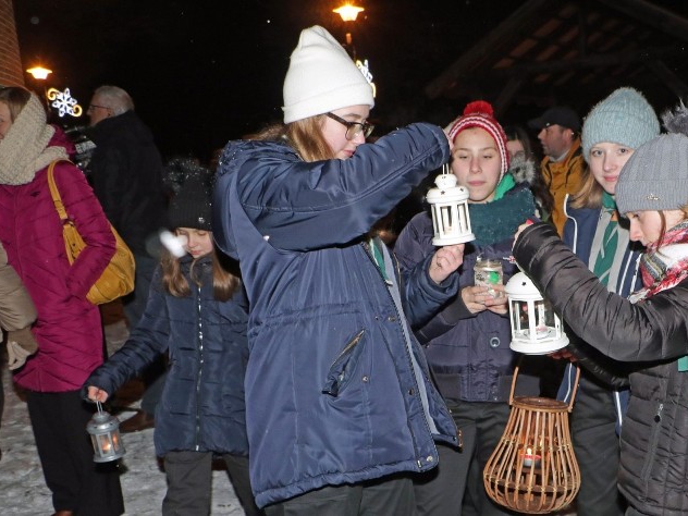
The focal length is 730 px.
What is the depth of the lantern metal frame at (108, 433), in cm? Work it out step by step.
Endpoints: (97, 402), (109, 462)
Physical size ≈ 31.4 cm
Size in the image = √((109 - 97)² + (462 - 402)²) = 61 px
Depth = focal length × physical size / size in the image = 730 × 31.4 / 61 = 375.8 cm
